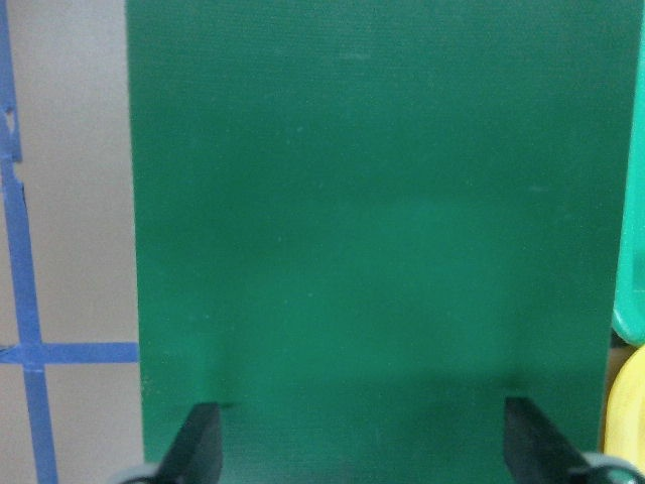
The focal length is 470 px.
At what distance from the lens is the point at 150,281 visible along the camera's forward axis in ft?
0.465

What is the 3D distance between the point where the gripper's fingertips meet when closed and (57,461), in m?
0.164

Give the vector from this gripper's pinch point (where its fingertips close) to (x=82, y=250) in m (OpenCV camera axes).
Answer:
(-0.122, -0.054, 0.052)

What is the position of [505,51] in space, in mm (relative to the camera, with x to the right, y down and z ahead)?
(52, -55, 135)

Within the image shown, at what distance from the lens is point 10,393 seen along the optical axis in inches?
8.73

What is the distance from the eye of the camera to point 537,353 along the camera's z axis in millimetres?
148

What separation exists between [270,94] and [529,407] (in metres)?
0.117

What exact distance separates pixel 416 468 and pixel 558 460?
0.054 meters

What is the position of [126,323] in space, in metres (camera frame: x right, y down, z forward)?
(-0.092, 0.038, 0.218)

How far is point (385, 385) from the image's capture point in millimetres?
149

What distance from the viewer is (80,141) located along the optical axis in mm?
206

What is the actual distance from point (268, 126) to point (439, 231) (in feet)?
0.196

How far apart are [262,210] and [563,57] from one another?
9.8cm

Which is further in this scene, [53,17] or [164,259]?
[53,17]

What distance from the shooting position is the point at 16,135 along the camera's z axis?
0.205m

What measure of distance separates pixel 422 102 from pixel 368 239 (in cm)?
4.3

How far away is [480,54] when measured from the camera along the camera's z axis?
0.443ft

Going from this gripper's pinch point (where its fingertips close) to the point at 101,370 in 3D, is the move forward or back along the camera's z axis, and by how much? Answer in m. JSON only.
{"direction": "forward", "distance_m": 0.061}

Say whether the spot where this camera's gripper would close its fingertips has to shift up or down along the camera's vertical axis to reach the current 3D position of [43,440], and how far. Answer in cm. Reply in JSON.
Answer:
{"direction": "down", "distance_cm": 3.8}

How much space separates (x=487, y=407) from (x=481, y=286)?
1.58 inches

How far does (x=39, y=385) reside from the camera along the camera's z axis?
0.221 m

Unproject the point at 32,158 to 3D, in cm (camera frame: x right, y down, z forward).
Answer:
(-12.9, -3.7, 20.6)

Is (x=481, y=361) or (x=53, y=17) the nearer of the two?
(x=481, y=361)

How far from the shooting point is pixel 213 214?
13.9 cm

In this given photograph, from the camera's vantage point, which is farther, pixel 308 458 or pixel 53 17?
pixel 53 17
